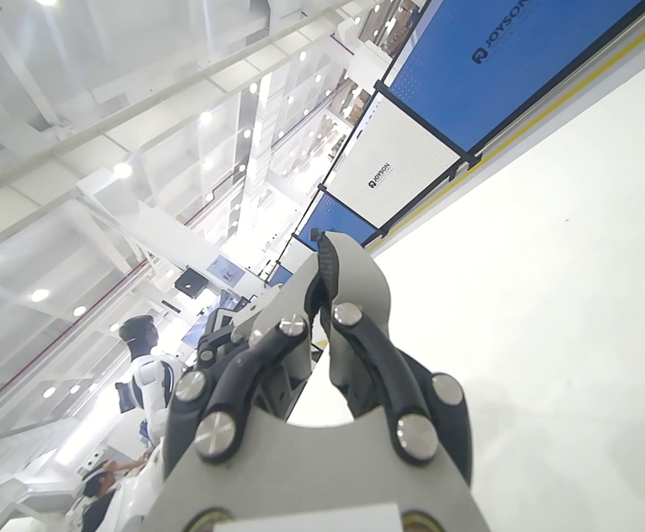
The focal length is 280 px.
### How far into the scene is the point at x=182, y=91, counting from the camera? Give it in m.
5.178 m

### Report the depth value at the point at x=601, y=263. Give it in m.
0.215 m

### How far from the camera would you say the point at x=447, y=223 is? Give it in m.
0.510 m

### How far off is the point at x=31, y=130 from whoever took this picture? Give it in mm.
3954 mm

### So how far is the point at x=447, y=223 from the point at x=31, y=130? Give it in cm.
619.0 cm

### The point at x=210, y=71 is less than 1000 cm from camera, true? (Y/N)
Y

